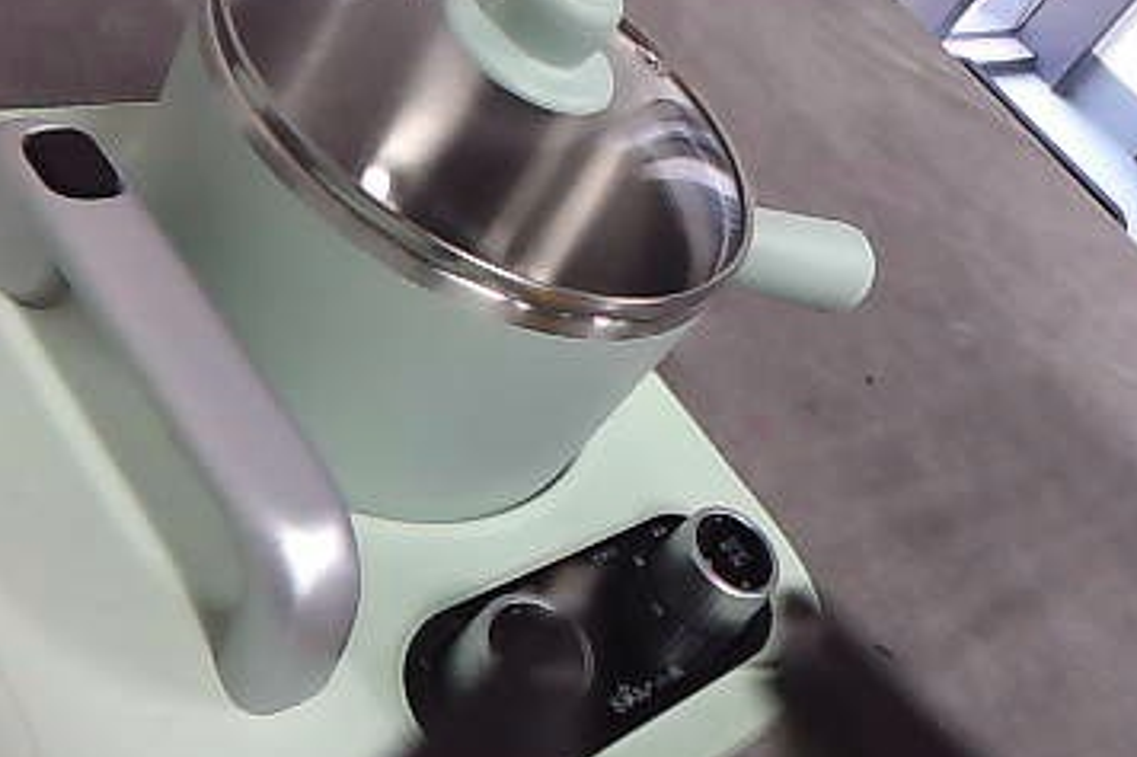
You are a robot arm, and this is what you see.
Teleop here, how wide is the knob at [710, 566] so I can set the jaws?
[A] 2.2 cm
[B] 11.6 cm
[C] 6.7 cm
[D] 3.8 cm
D
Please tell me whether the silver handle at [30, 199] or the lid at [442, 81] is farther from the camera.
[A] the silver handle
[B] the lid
B
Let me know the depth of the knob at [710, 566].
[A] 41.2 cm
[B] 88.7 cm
A
